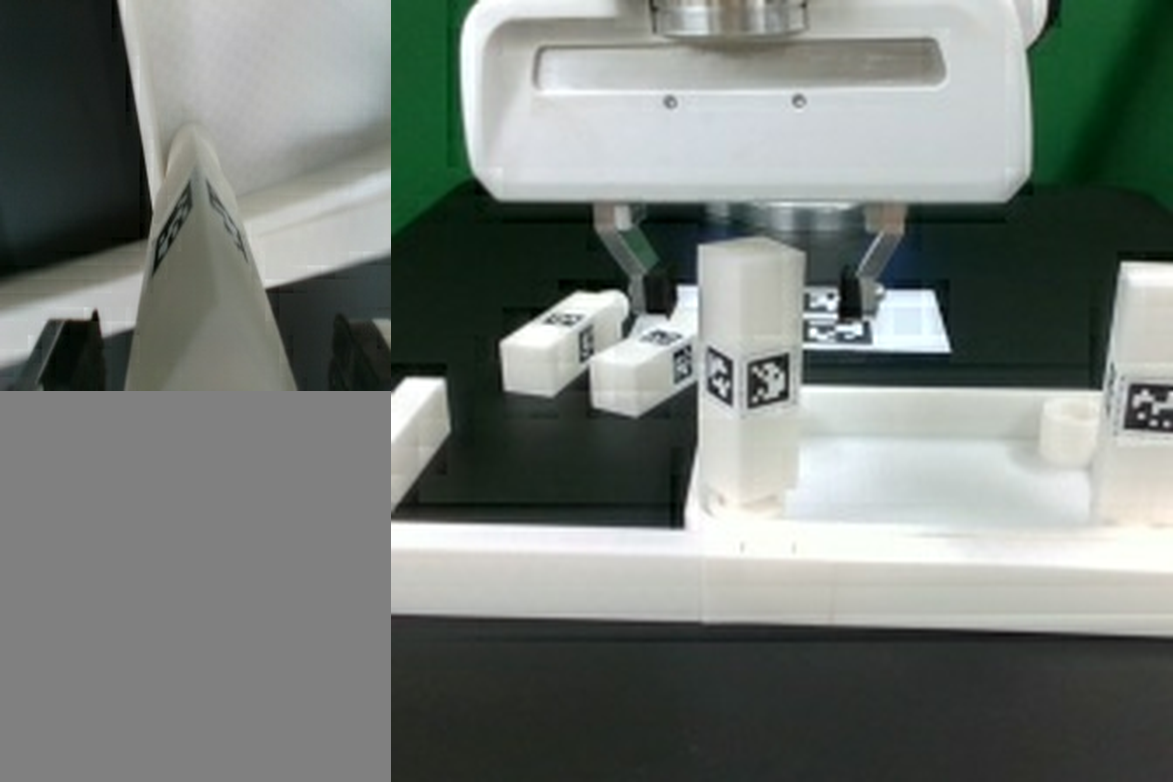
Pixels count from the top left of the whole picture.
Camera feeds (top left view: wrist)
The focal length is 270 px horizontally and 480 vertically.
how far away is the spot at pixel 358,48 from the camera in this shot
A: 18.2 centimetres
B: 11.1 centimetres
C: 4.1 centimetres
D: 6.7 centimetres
A: 18.2 centimetres
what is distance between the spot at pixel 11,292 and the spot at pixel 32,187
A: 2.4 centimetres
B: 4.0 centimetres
B: 4.0 centimetres
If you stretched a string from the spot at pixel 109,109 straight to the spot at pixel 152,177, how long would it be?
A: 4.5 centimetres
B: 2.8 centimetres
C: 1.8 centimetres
A: 4.5 centimetres
